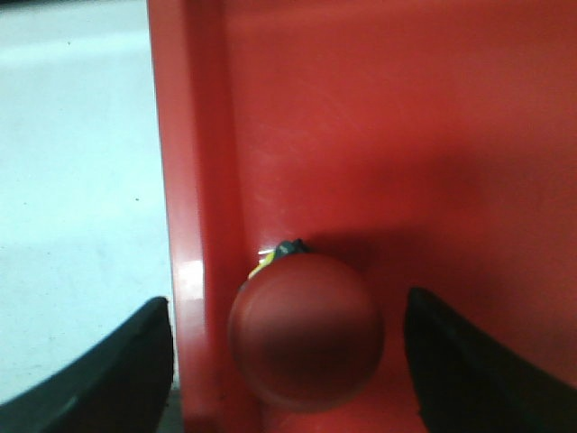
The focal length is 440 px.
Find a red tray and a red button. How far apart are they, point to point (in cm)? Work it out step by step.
Red tray: pixel (406, 135), depth ≈ 18.4 cm
Red button: pixel (306, 335), depth ≈ 10.9 cm
Gap across the image ≈ 7.5 cm
Depth gap = 18.4 - 10.9 = 7.5 cm
Total distance = √(gap across the image² + depth gap²) = √(7.5² + 7.5²) = 10.6 cm
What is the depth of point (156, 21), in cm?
15.9
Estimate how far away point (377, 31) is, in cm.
18.6
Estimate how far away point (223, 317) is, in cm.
16.3
